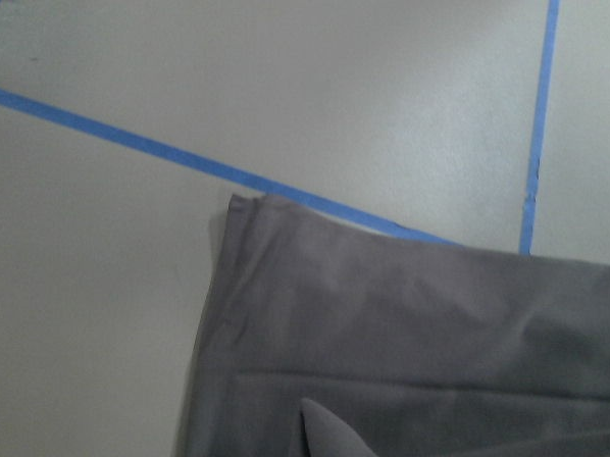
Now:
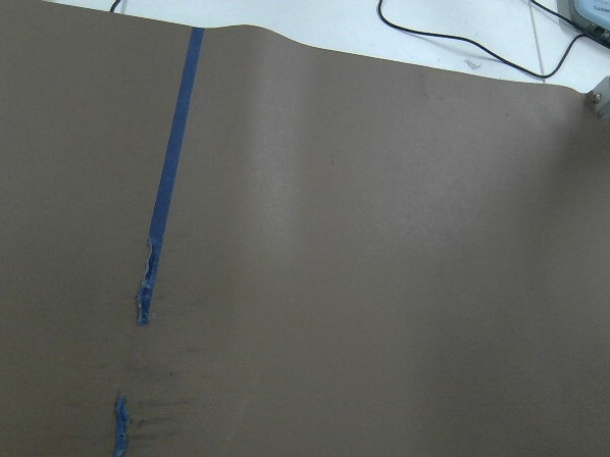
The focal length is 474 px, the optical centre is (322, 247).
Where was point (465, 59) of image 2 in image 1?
out of view
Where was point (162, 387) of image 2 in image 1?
out of view
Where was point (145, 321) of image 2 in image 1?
out of view
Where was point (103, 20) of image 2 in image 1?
out of view
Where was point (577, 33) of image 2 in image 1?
out of view
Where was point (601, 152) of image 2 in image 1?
out of view
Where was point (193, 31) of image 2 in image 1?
out of view
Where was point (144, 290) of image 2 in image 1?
out of view
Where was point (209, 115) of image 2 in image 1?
out of view
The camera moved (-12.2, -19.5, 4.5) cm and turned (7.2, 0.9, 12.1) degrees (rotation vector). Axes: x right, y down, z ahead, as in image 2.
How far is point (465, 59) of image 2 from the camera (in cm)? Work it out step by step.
Match in image 1: out of view, so can't triangulate
Estimated depth ≈ 59.3 cm
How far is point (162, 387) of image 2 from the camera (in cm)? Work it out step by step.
Match in image 1: out of view, so can't triangulate
Estimated depth ≈ 29.2 cm
